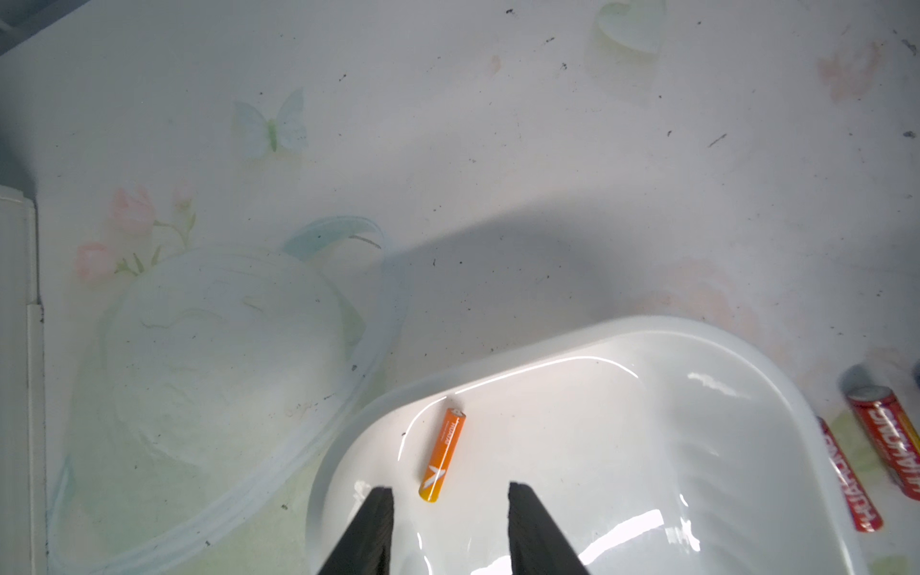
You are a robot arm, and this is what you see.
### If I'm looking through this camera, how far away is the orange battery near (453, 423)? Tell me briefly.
It's roughly 158 mm from the lens.

